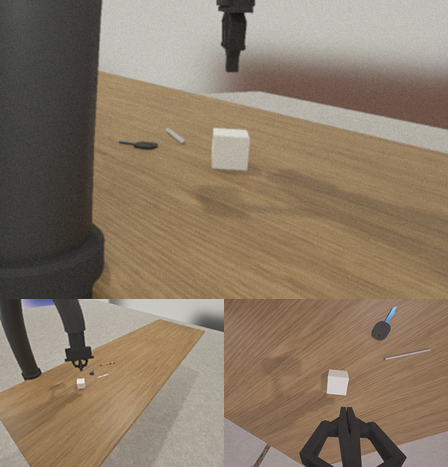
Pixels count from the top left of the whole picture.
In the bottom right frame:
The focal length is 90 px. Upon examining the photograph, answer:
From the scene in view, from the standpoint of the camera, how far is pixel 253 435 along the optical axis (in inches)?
55.64

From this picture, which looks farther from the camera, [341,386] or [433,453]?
[433,453]

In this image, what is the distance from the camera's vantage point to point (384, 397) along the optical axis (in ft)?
0.699

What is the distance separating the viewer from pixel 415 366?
0.180m

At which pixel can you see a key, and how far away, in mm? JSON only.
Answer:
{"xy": [383, 327], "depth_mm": 148}

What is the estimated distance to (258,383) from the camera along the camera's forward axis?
201mm

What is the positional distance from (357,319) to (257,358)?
0.622ft

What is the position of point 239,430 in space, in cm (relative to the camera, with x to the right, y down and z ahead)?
(-140.9, 69.3, 135.6)

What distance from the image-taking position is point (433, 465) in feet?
5.750

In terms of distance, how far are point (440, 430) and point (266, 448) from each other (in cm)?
154.5

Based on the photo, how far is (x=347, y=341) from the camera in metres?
0.161

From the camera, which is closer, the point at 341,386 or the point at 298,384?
the point at 341,386

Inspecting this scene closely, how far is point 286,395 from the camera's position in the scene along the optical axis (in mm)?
214

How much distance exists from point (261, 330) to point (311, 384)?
4.83 inches

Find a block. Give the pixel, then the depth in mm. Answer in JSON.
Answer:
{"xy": [337, 382], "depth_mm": 158}

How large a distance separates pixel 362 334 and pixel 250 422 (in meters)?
0.357

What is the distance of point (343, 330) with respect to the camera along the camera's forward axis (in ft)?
0.504

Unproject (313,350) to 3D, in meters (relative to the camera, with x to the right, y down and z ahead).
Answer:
(-0.040, -0.058, 0.168)

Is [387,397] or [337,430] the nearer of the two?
[337,430]
